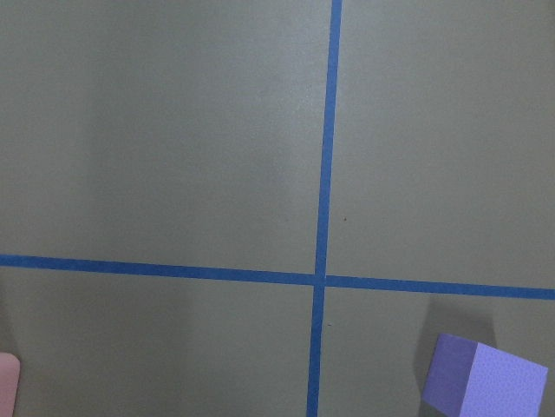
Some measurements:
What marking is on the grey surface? Crossing blue lines
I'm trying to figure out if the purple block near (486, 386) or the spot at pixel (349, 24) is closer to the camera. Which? purple block near (486, 386)
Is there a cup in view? No, there is no cup in view.
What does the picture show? A grey surface marked with crossing blue lines, with a purple block at the lower right and part of a pink object at the lower left edge.
